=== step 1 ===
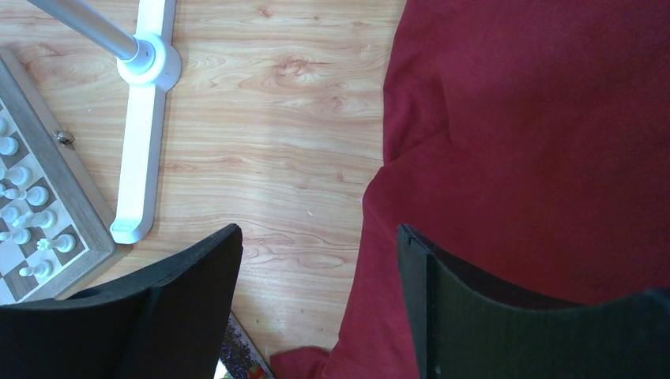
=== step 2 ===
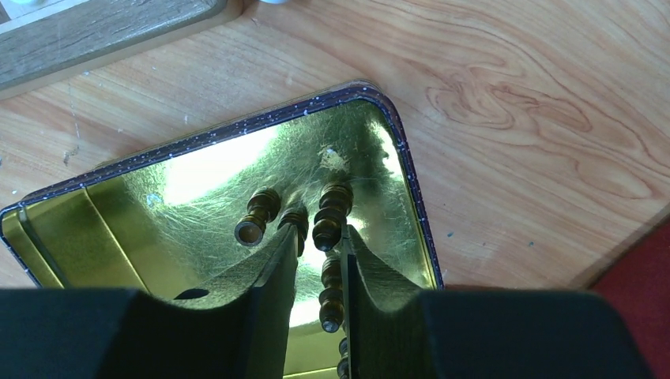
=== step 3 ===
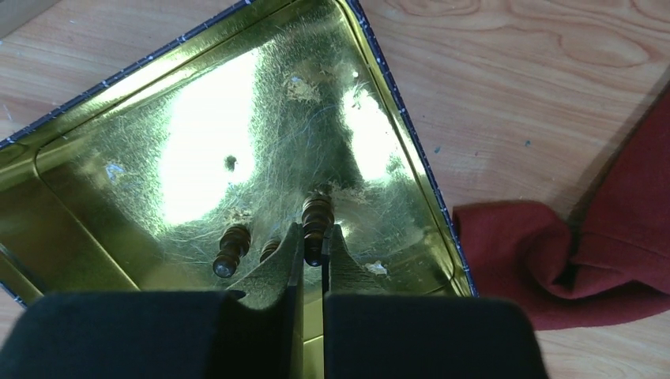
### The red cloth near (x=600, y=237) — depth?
roughly 15.7cm

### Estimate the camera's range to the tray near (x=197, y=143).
roughly 16.3cm

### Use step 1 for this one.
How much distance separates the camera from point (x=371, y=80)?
roughly 33.7cm

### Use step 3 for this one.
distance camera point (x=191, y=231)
roughly 18.3cm

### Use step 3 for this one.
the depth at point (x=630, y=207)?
roughly 15.4cm

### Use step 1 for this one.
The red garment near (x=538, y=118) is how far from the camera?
roughly 17.2cm

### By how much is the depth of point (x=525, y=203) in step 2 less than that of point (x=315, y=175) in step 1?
15.6cm

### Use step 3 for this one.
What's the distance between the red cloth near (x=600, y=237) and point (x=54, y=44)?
roughly 26.4cm

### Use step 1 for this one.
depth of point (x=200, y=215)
roughly 34.8cm

